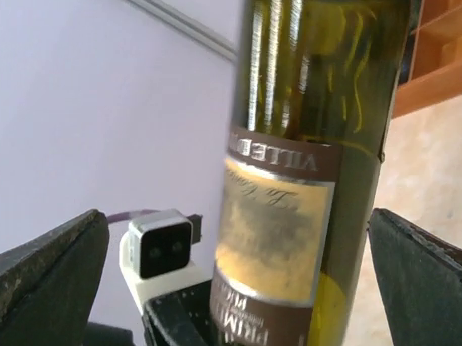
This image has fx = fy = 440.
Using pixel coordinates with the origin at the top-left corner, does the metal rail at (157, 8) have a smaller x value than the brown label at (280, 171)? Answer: yes
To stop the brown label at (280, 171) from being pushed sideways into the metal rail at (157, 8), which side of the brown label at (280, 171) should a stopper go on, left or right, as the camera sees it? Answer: left
